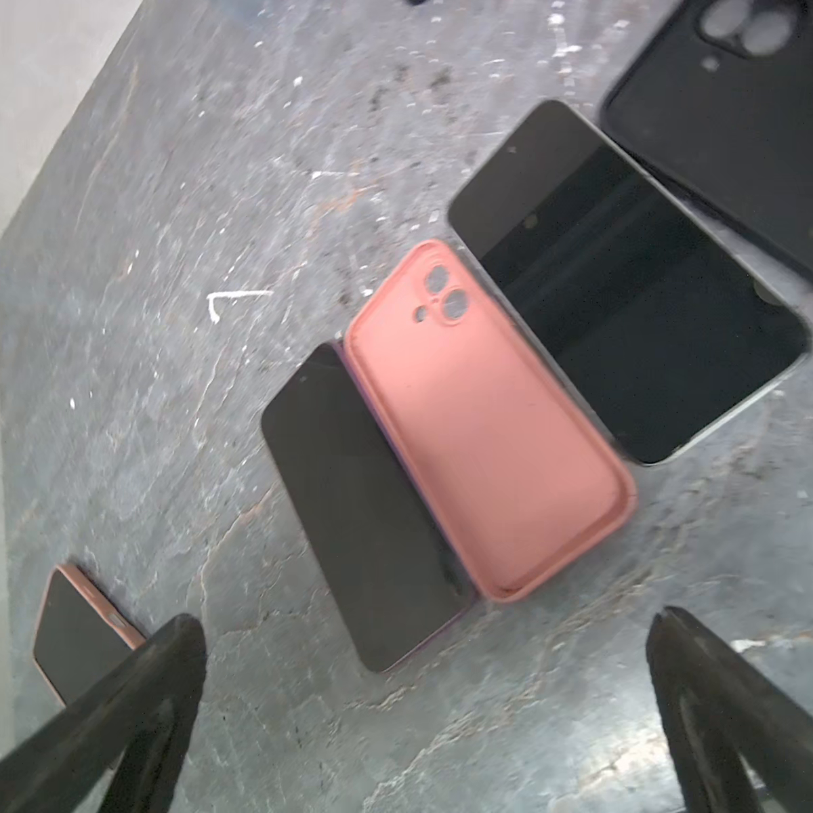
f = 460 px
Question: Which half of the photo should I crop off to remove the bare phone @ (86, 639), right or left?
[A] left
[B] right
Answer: A

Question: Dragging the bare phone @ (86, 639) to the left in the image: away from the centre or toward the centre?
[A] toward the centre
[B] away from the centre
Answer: B

